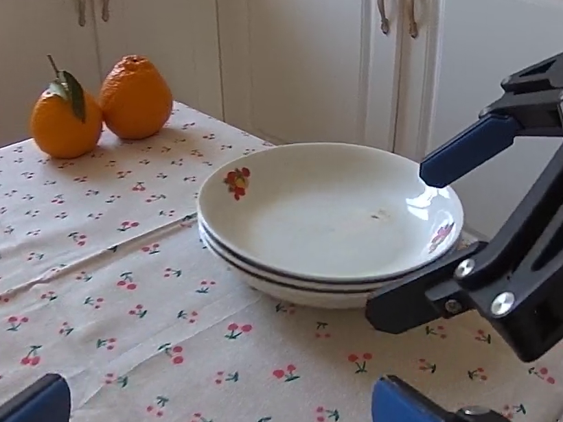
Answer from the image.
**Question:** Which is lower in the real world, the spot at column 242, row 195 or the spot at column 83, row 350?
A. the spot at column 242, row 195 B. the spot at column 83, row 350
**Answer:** B

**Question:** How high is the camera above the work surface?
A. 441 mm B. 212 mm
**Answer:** B

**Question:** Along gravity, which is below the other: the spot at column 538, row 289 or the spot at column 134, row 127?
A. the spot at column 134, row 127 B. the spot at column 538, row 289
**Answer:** A

